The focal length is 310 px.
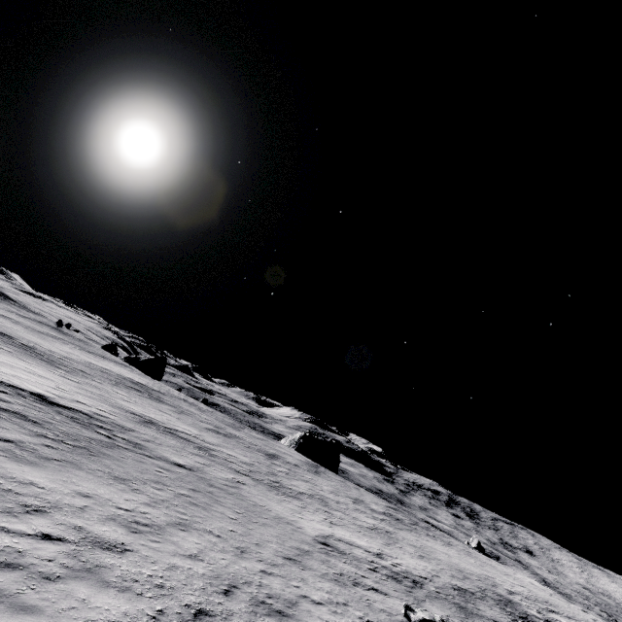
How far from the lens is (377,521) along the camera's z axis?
1128 inches

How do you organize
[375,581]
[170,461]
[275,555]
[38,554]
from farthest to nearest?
1. [170,461]
2. [375,581]
3. [275,555]
4. [38,554]

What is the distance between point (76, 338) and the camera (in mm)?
67062

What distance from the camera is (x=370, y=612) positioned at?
32.0 ft

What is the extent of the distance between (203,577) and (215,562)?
1.09m

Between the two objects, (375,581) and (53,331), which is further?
(53,331)

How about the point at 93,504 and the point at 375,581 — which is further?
the point at 375,581

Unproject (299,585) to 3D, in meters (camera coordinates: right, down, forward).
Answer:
(-0.33, 8.17, 9.25)

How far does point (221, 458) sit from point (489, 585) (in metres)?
22.1

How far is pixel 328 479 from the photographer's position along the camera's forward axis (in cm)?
4272

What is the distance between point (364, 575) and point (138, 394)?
32.7m

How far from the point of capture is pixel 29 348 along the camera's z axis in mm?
31125

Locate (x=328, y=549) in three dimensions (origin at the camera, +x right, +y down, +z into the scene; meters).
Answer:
(0.78, 10.92, 14.23)

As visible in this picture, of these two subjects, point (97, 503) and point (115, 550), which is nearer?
point (115, 550)

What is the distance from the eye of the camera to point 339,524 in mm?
20578

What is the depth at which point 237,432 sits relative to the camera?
4609 cm

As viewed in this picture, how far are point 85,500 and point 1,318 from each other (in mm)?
50788

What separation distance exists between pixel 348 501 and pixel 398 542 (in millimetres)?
9108

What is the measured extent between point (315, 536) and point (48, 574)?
1300cm

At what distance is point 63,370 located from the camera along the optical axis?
28438mm

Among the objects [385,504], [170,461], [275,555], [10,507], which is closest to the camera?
[10,507]

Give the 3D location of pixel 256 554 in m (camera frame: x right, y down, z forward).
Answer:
(-1.76, 7.81, 9.98)

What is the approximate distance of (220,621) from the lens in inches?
236
